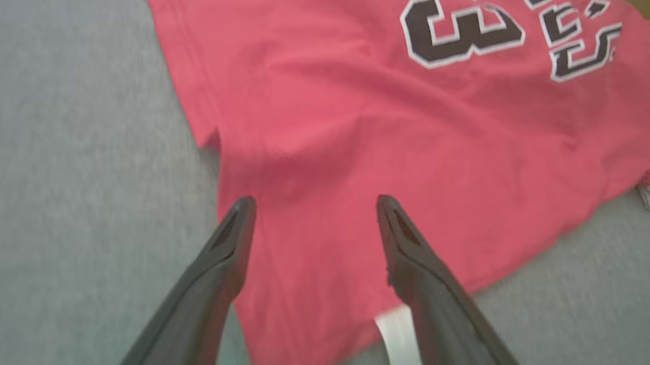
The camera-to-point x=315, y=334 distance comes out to 11.9 centimeters.
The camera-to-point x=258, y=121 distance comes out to 15.2 centimeters.
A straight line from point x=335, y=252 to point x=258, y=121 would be 7.3 centimeters long.
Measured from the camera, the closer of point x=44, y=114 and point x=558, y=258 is point x=44, y=114.
